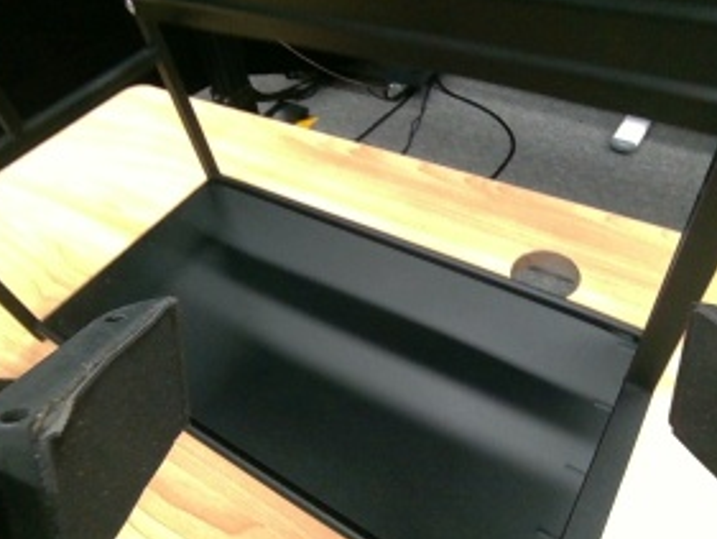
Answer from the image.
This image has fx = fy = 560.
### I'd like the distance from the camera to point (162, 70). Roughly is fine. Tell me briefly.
16 in.

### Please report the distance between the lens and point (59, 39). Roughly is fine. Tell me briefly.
49 in, roughly.

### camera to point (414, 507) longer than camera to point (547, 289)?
no

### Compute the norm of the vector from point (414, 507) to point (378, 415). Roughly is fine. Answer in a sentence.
They're about 2 in apart.

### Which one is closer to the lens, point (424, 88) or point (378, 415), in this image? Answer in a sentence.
Point (378, 415) is closest.

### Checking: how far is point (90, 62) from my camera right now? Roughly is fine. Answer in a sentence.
That's 52 in.

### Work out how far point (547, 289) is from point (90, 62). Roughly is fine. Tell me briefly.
51 in

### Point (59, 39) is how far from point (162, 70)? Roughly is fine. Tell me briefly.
Best guess: 41 in.

